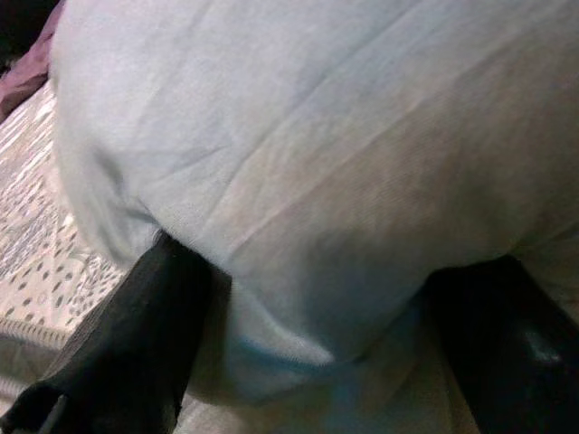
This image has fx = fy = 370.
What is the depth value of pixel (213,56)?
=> Approximately 64 mm
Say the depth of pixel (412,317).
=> Approximately 73 mm
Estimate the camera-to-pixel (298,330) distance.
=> Approximately 67 mm
